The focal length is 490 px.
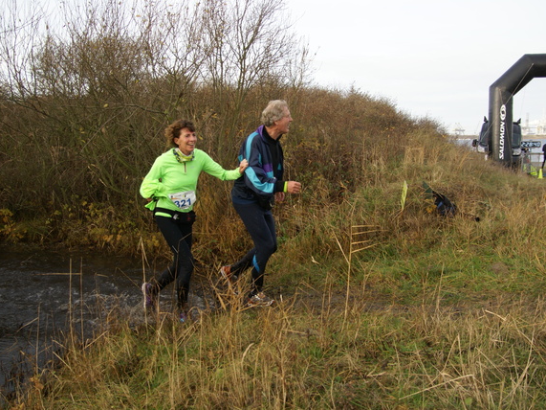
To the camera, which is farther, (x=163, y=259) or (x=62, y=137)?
(x=62, y=137)

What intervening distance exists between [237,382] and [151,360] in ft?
3.05

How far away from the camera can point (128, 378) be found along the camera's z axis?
3602 mm

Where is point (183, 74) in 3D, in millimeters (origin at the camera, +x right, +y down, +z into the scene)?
(-1493, -2169, 8187)

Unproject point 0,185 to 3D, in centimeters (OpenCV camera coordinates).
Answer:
(-548, -39, 996)

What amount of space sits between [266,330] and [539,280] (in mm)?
3351

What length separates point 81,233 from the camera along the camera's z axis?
903cm

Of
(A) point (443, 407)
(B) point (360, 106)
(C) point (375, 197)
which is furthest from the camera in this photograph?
(B) point (360, 106)

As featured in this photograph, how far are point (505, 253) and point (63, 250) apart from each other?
23.1 ft

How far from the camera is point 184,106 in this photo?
828 cm

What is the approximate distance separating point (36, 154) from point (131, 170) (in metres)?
2.43

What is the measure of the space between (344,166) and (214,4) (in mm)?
3676

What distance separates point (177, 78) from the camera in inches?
323

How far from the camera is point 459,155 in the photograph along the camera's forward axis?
10885mm

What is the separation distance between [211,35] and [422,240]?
4.70 m

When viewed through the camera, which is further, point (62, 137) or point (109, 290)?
point (62, 137)

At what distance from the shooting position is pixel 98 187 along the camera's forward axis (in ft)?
31.1

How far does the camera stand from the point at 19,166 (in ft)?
32.1

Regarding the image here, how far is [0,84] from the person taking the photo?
9240 mm

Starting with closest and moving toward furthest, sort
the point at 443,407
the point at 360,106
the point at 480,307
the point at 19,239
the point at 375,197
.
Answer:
1. the point at 443,407
2. the point at 480,307
3. the point at 375,197
4. the point at 19,239
5. the point at 360,106

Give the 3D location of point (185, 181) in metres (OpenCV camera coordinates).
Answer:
(-0.84, -0.22, 4.72)

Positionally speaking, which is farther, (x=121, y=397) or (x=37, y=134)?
(x=37, y=134)

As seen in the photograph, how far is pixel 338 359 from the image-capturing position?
3.41 metres
